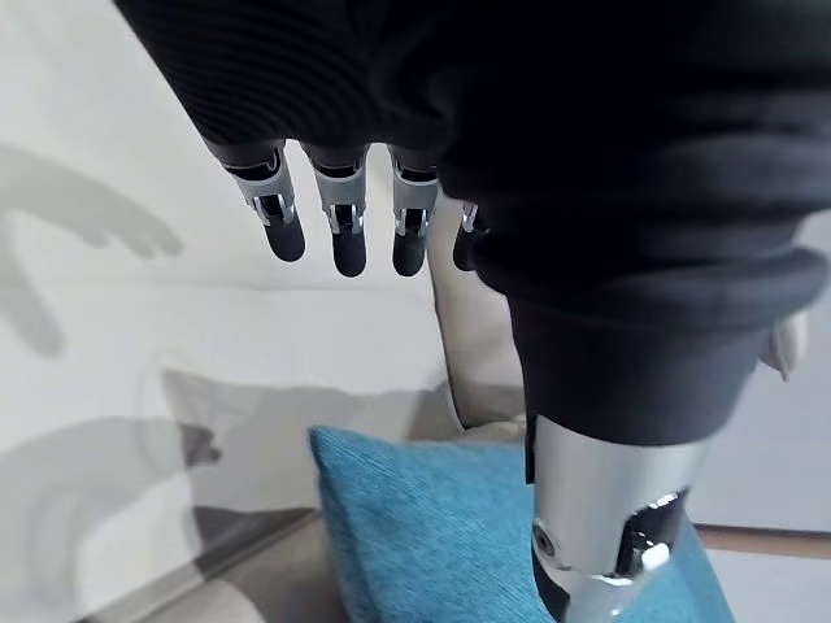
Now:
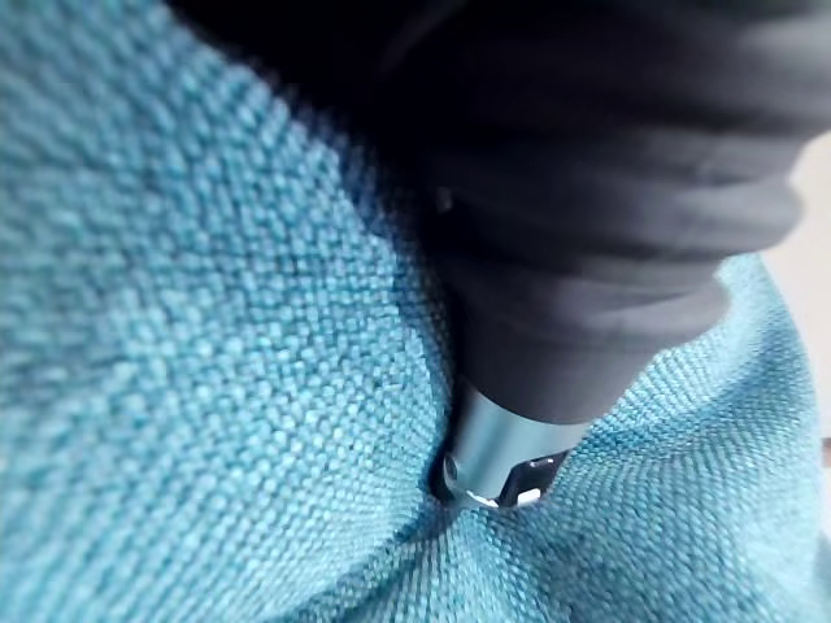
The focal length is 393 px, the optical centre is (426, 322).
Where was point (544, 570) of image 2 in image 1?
out of view
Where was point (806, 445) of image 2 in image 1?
out of view
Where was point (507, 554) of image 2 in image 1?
out of view
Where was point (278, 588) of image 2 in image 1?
out of view
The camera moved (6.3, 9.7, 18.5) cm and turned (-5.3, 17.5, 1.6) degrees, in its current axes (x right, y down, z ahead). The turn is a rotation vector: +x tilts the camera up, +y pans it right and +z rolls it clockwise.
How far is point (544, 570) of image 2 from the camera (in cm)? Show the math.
Same point in image 1: out of view, so can't triangulate
Depth ≈ 8.0 cm
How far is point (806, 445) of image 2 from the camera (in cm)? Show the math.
Same point in image 1: out of view, so can't triangulate
Depth ≈ 8.8 cm
